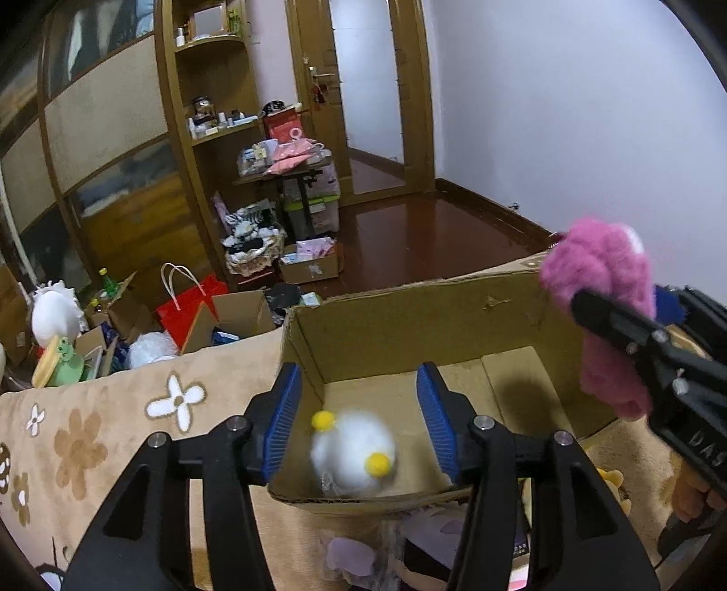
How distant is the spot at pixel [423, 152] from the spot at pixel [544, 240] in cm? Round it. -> 108
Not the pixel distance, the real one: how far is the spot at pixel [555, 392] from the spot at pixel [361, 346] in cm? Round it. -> 21
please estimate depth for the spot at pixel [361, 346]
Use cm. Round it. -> 25
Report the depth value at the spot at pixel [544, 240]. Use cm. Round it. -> 124
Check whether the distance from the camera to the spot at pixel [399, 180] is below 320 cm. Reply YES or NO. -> YES
